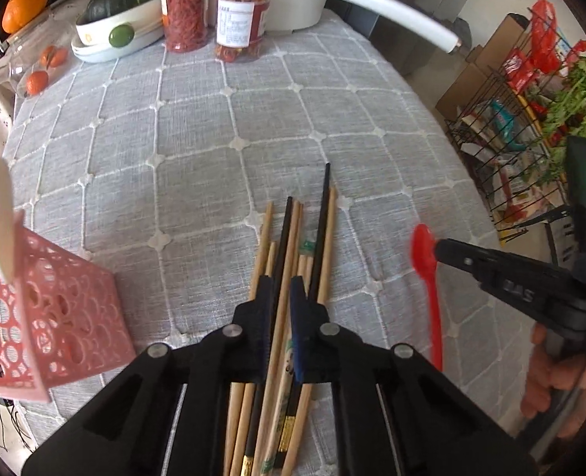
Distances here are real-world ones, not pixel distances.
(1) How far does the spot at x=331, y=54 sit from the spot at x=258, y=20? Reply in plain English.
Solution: The segment joining the spot at x=258, y=20 and the spot at x=331, y=54 has a length of 0.125 metres.
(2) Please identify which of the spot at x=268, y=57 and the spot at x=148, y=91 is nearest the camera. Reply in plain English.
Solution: Looking at the spot at x=268, y=57 and the spot at x=148, y=91, the camera sits closer to the spot at x=148, y=91.
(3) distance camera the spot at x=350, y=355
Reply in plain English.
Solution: Measured from the camera, the spot at x=350, y=355 is 0.068 metres away.
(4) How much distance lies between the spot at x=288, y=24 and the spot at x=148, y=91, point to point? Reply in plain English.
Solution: Taking depth into account, the spot at x=288, y=24 and the spot at x=148, y=91 are 0.207 metres apart.
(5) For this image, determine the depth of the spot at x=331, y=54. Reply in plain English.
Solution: In camera coordinates, the spot at x=331, y=54 has a depth of 0.254 metres.
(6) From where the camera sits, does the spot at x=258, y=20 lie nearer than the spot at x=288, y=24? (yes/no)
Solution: yes
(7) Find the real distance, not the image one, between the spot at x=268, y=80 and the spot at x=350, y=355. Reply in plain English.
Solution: The real-world distance between the spot at x=268, y=80 and the spot at x=350, y=355 is approximately 0.256 metres.
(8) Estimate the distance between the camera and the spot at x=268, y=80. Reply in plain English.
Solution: The spot at x=268, y=80 appears at a camera distance of 0.217 metres.
